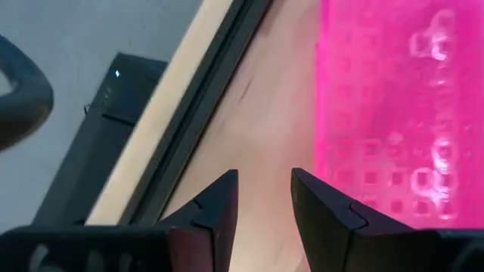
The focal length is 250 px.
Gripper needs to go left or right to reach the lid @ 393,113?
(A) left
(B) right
B
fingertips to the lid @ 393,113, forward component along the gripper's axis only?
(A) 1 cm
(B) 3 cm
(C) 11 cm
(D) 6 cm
D
